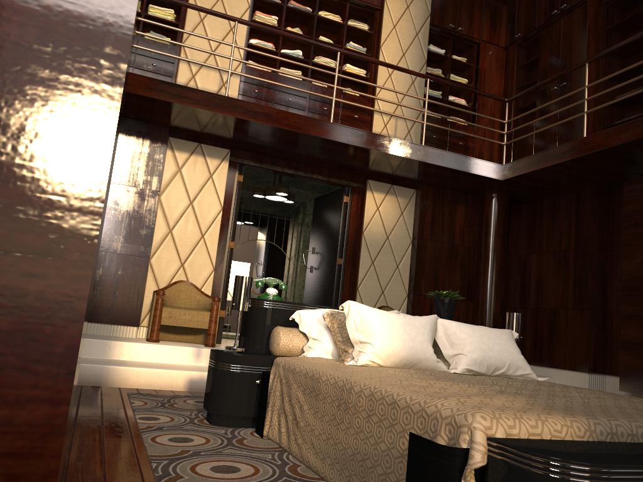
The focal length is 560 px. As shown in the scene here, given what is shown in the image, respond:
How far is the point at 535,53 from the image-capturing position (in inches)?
266

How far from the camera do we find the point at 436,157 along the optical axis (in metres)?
5.41

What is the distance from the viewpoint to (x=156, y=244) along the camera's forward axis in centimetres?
506

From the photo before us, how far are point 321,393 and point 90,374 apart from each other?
2.18 meters

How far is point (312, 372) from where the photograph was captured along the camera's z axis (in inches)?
89.6

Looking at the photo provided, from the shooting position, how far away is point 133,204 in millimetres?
4935

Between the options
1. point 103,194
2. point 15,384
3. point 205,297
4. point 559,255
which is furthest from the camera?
point 559,255

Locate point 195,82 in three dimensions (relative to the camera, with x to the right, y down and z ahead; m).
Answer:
(-1.21, -1.53, 5.37)

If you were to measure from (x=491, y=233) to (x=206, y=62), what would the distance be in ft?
11.2

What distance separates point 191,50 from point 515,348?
415 cm

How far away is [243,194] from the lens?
7198 mm

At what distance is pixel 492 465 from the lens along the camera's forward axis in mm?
1259

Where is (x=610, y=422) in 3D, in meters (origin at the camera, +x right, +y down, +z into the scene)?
(0.76, 0.48, 1.47)

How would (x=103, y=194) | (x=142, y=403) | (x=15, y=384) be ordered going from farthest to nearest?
(x=142, y=403) → (x=103, y=194) → (x=15, y=384)

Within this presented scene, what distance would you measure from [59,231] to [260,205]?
6.92 meters

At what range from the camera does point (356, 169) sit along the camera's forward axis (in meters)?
5.85

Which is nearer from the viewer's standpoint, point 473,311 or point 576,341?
point 576,341

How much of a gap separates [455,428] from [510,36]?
6541mm

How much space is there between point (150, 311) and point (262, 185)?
2948 millimetres

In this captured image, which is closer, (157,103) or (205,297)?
(157,103)

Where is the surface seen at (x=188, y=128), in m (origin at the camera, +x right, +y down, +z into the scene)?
(-1.23, -1.03, 5.12)

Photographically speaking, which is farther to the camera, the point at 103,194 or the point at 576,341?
the point at 576,341

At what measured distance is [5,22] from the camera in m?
0.60
